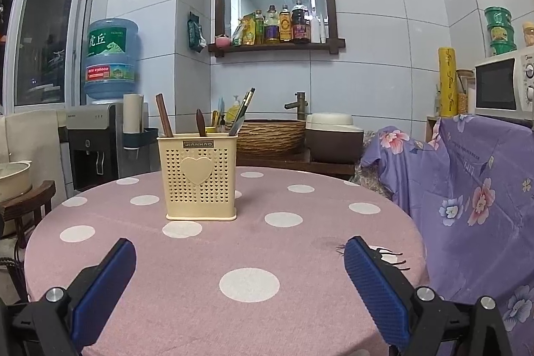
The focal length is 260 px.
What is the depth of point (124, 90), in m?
1.098
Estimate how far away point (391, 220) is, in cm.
43.9
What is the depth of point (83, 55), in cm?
112.2
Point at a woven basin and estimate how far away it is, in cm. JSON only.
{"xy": [261, 137], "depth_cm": 105.9}
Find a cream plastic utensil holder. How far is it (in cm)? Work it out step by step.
Location: (197, 165)
Edge pixels: (162, 176), (234, 177)
Apparent span = sqrt((234 - 162)^2 + (177 - 176)^2) = 72 px
Real span: about 13.1 cm
Distance from the camera = focal length * real span / apparent span = 260 * 13.1 / 72 = 47.3 cm
